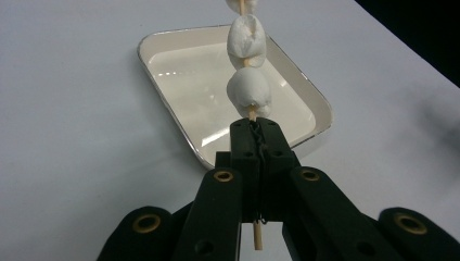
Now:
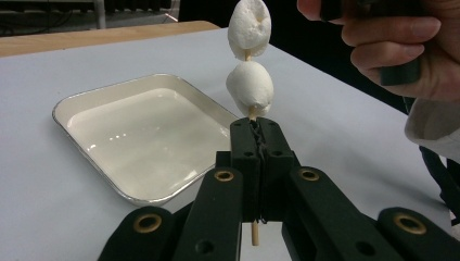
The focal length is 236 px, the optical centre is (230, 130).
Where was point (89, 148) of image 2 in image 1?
[167, 94]
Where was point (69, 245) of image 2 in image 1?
[145, 188]
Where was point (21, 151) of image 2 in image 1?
[106, 83]
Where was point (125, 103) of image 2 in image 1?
[203, 51]
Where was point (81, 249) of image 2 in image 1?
[155, 195]
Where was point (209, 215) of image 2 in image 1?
on the gripper
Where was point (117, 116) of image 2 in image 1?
[195, 65]
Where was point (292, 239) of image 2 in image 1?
on the gripper
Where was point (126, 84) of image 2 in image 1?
[208, 30]
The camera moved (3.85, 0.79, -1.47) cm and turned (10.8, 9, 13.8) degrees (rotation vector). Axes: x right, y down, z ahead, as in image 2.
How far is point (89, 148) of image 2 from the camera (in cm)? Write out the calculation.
Match in image 1: (167, 94)
Lens distortion: small
Without the rotation = (167, 94) rotated by (-10.8, -9, -13.8) degrees = (124, 159)
Disparity in x = 124 - 89 = 35 px
Pixels from centre = 124 - 230 = -106 px
Depth = (focal length * move right - pixels from centre * move ahead) / disparity = (236 * 3.85 - (-106) * (-1.47)) / 35 = (908.6 - 155.82) / 35 = 752.78 / 35 = 21.5 cm
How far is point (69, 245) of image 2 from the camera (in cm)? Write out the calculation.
Match in image 1: (145, 188)
Lens distortion: small
Without the rotation = (145, 188) rotated by (-10.8, -9, -13.8) degrees = (117, 271)
Disparity in x = 117 - 69 = 48 px
Pixels from centre = 117 - 230 = -113 px
Depth = (focal length * move right - pixels from centre * move ahead) / disparity = (236 * 3.85 - (-113) * (-1.47)) / 48 = (908.6 - 166.11) / 48 = 742.49 / 48 = 15.5 cm
